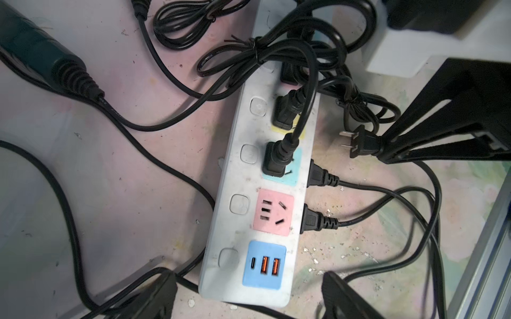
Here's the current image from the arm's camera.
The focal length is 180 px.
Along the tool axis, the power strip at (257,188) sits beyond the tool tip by 0.066 meters.
